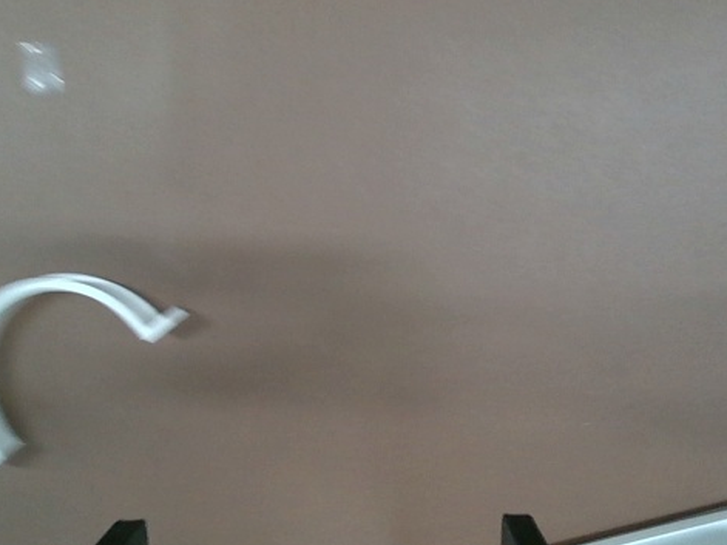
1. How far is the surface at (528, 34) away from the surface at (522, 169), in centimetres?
8.5 centimetres
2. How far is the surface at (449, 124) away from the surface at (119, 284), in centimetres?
25.9 centimetres
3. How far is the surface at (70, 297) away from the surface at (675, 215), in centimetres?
43.0 centimetres
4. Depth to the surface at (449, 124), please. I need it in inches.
15.9 inches
